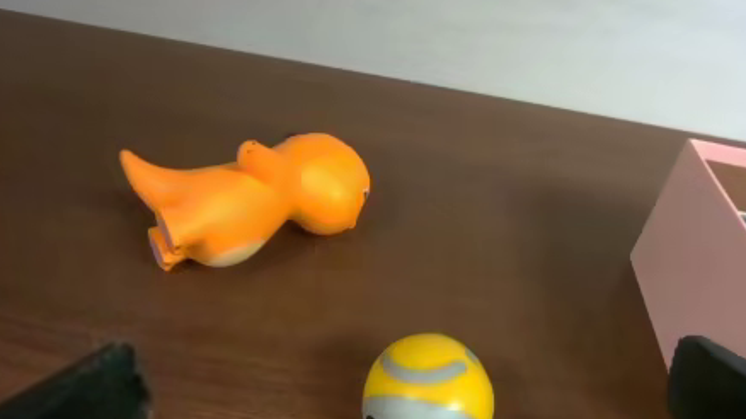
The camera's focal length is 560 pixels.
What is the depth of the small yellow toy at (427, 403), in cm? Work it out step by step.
True size ≈ 5.5 cm
Edge pixels: (363, 403), (493, 403)
Size in pixels = 493 - 363 = 130 px
Distance from the camera = focal length × true size / size in pixels = 560 × 5.5 / 130 = 23.7 cm
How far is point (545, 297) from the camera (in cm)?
36.0
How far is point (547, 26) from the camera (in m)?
0.58
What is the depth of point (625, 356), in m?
0.33
